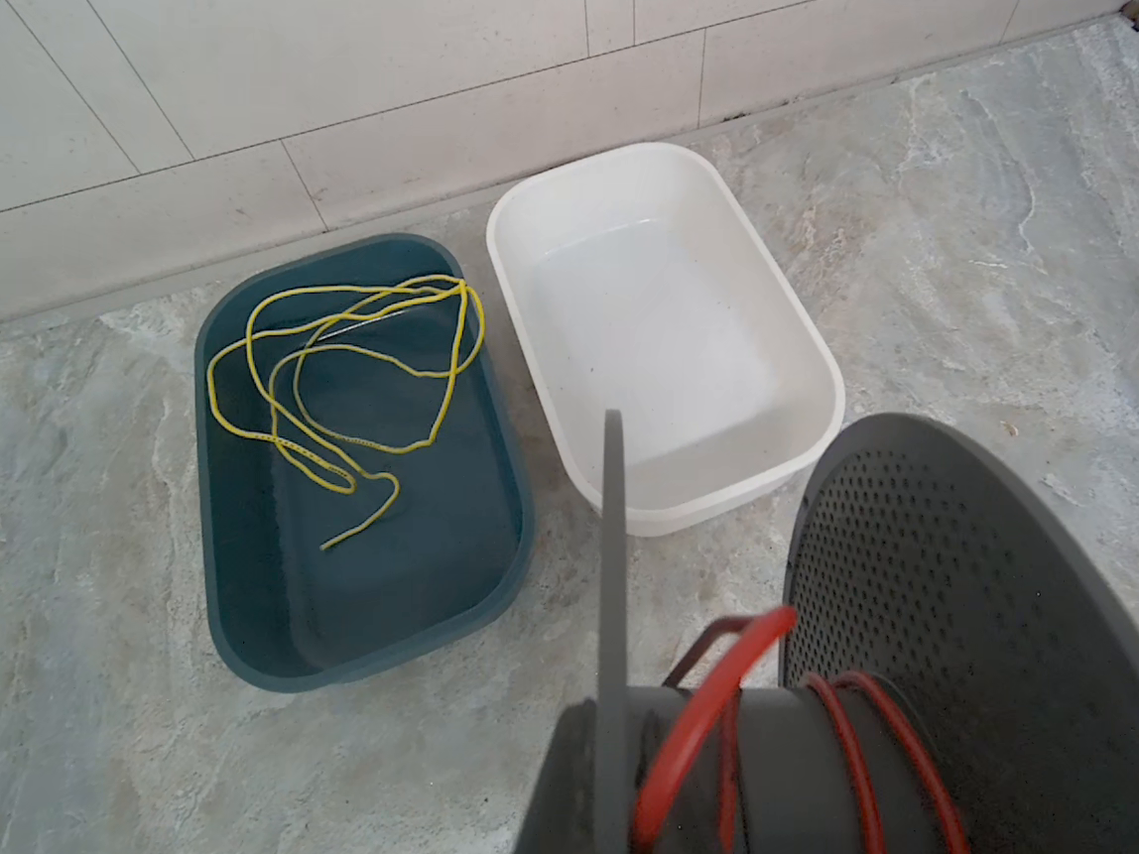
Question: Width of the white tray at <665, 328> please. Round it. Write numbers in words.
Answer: Seven inches

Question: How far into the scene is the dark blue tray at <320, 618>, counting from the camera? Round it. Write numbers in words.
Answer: Fifteen inches

